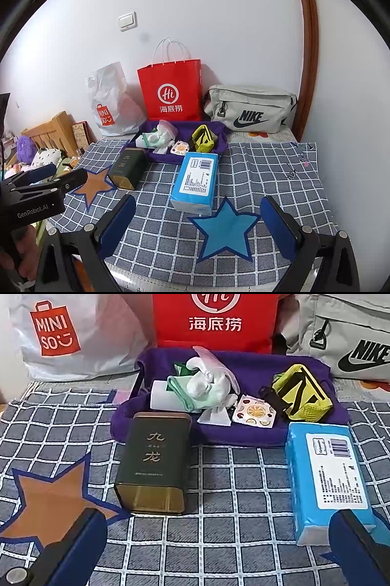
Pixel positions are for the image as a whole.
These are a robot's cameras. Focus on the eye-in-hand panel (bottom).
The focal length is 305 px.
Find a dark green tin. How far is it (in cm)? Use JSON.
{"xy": [157, 462], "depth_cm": 34.0}
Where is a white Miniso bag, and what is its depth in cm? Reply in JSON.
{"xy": [60, 299], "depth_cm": 39.9}
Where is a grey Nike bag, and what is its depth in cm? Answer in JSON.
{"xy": [361, 339], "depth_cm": 53.1}
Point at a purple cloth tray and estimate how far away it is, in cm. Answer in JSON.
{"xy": [248, 435], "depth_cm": 42.5}
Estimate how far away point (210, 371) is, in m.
0.46
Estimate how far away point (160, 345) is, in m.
0.57
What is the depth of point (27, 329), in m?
0.45
